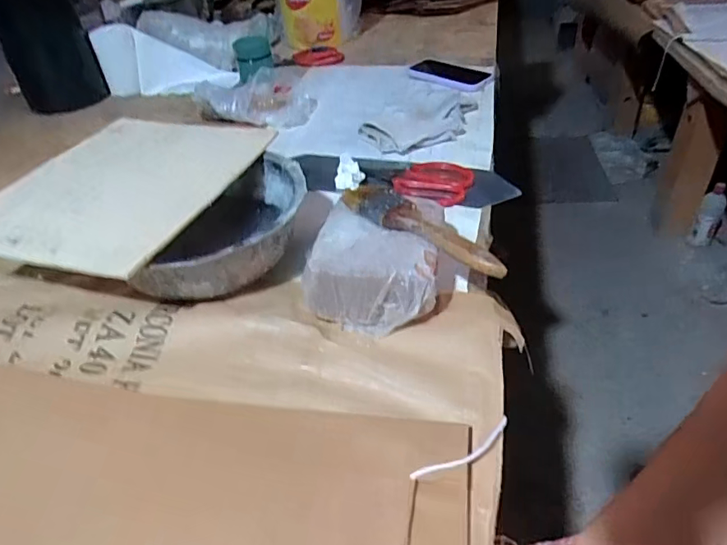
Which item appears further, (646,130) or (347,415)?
(646,130)

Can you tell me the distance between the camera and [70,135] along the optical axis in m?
0.86

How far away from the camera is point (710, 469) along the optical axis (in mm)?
274

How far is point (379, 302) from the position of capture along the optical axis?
1.413 feet

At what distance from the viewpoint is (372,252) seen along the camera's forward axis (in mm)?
448

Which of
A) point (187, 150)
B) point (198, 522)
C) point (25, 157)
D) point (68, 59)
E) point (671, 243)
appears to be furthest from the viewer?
point (671, 243)

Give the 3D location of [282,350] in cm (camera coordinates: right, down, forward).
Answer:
(-7.0, 6.9, 43.9)

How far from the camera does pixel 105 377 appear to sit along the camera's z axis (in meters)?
0.44

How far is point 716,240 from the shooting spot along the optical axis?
147.4 centimetres

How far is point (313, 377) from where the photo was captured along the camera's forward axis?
0.42 meters

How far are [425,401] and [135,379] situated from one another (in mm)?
248

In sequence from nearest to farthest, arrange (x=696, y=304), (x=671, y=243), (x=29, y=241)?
1. (x=29, y=241)
2. (x=696, y=304)
3. (x=671, y=243)

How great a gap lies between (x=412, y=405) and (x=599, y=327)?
44.93 inches

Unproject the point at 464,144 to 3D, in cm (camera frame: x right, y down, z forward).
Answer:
(14.8, -18.6, 73.2)

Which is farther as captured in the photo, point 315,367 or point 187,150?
point 187,150

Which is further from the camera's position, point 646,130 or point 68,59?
point 646,130

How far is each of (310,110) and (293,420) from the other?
62.8cm

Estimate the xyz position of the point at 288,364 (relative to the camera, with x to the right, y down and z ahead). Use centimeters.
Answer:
(-6.4, 7.9, 42.8)

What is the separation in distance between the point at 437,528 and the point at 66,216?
444 mm

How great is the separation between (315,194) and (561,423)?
2.618ft

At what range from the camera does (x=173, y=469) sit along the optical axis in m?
0.35

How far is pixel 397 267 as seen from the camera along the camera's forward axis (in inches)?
16.70

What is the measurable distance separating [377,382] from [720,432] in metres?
0.23
